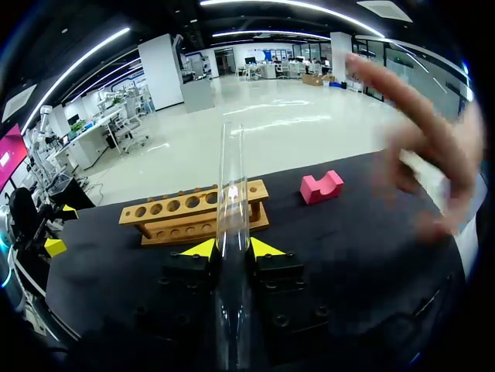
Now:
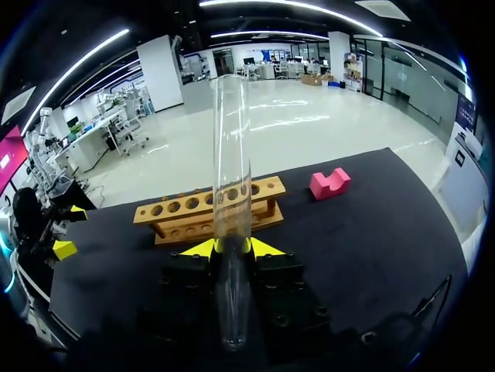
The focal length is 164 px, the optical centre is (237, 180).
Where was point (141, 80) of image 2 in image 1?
[142, 79]
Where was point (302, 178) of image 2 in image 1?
[294, 181]
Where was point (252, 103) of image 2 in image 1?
[253, 103]
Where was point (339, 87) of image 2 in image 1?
[341, 88]
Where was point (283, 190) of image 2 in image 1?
[266, 194]
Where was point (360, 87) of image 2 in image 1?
[362, 87]
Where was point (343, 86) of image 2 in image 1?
[345, 86]
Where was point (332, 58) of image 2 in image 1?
[333, 58]
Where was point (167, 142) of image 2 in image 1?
[167, 141]
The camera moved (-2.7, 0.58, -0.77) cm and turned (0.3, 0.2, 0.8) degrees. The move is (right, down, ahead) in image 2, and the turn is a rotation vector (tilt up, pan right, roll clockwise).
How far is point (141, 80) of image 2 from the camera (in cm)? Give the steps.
In image 1: (142, 79)
Lens distortion: too large to triangulate
Depth ~ 410.7 cm
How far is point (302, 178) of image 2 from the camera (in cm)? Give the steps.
In image 1: (294, 181)
Lens distortion: small
Without the rotation = (294, 181) rotated by (-0.3, -0.2, -0.8) degrees = (293, 181)
Disparity in x = 293 - 302 = -9 px, too small to triangulate
Depth ~ 35.8 cm
